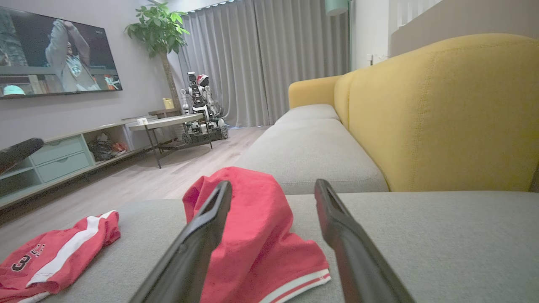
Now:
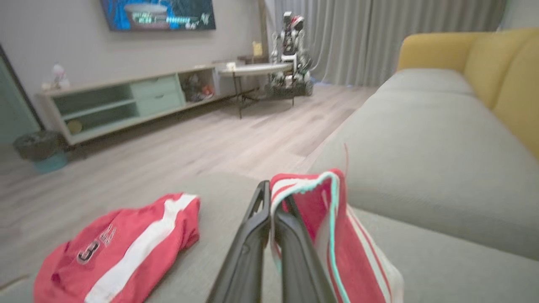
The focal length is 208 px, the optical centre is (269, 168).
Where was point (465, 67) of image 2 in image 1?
[334, 100]
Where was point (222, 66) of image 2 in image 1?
[132, 121]
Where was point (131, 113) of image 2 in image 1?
[29, 182]
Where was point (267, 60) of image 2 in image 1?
[179, 113]
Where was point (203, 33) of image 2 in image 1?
[107, 95]
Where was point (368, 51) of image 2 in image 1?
[267, 98]
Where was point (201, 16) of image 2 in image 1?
[104, 79]
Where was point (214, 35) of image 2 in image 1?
[120, 96]
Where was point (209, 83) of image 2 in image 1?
[121, 140]
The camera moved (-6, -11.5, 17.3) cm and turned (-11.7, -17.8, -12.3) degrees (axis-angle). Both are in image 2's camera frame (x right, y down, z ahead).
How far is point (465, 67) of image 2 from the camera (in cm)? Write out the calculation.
Match in image 1: (334, 100)
Lens distortion: too large to triangulate
Depth ≈ 184.3 cm
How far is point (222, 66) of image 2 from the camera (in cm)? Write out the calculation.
Match in image 1: (132, 121)
Lens distortion: small
Corrected for the turn = (132, 121) rotated by (11.7, 17.8, 12.3) degrees = (220, 63)
Disparity in y = 63 - 66 = -3 px, too small to triangulate
Depth ≈ 225.5 cm
